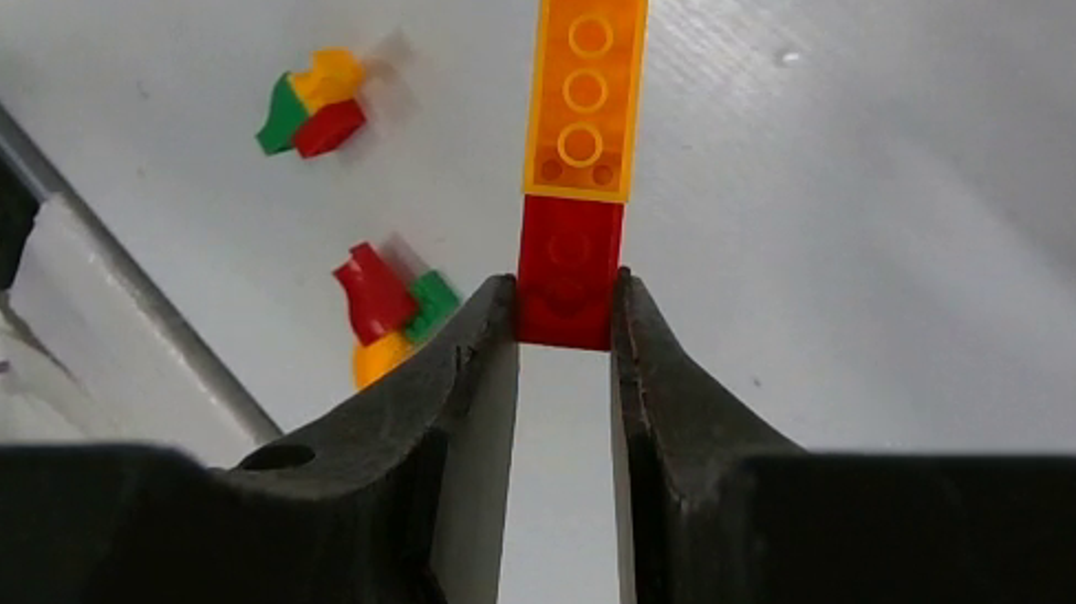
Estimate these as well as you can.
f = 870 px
I'd like the distance from the camera to the red plastic brick @ (569,272). Measure in cm. Don't use digits. Fourteen centimetres
3 centimetres of clearance, enough for the red plastic brick @ (569,272)? Yes or no? Yes
How far is the red plastic brick @ (569,272) away from the long orange brick @ (592,89)? Measure in cm. Don't use digits. Three centimetres
